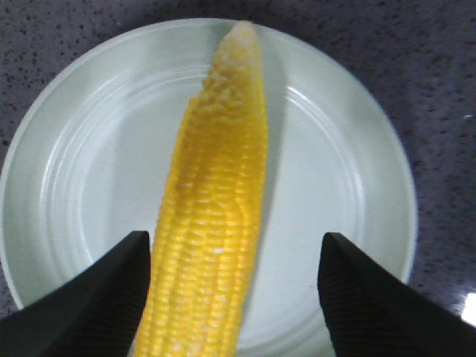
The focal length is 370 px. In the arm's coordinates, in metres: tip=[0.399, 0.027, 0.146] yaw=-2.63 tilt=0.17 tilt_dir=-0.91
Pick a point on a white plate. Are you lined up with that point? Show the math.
White plate: at (88, 160)
Going straight down, the gripper lands at: (238, 235)
Gap right in the image ≈ -0.075 m
Gap up in the image ≈ 0.018 m
Image right, in the arm's axes = (cos(yaw), sin(yaw)) = (cos(-2.63), sin(-2.63)) = (-0.872, -0.490)
Image up, in the arm's axes = (-sin(yaw), cos(yaw)) = (0.490, -0.872)
Move = gap right × image right + gap up × image up = -0.075 × (-0.872, -0.490) + 0.018 × (0.490, -0.872) = (0.074, 0.021) m
Goal = tip + move = (0.399, 0.027) + (0.074, 0.021) = (0.473, 0.048) m
Length of the move = √(0.074² + 0.021²) = 0.077 m
Lined up (within 0.02 m)? 0.077 ≥ 0.02, so no
